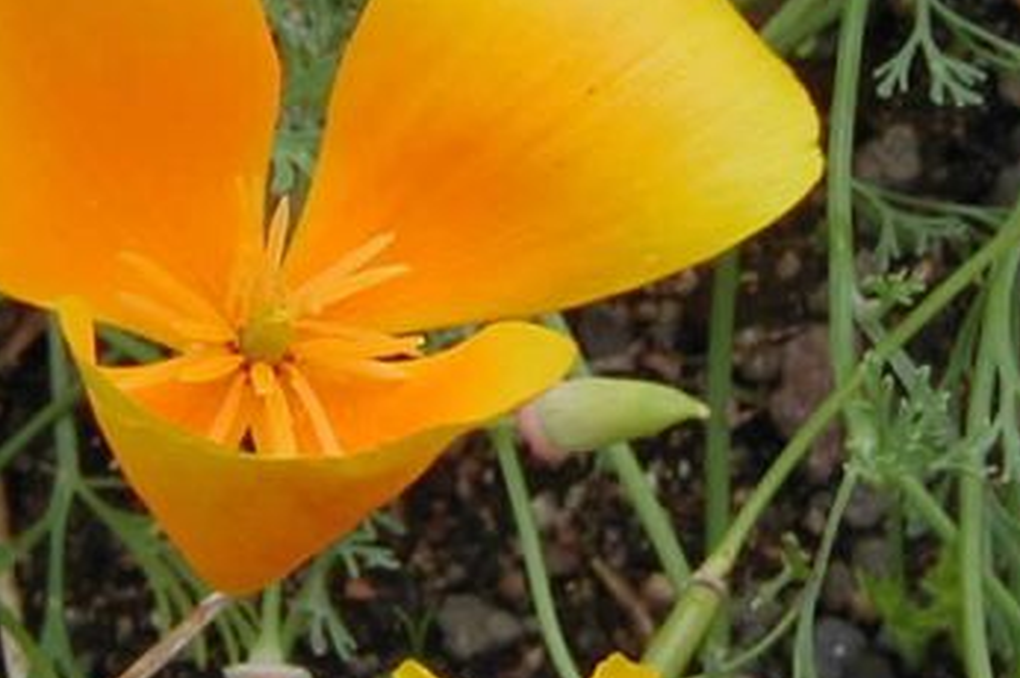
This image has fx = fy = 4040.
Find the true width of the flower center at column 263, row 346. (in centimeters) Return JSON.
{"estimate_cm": 2.0}

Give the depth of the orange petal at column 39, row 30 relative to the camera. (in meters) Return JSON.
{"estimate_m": 0.251}

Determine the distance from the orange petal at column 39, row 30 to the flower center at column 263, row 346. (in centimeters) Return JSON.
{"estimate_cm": 2.5}

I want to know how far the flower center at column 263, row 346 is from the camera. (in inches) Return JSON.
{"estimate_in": 10.2}

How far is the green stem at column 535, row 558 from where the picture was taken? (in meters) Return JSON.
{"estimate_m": 0.292}

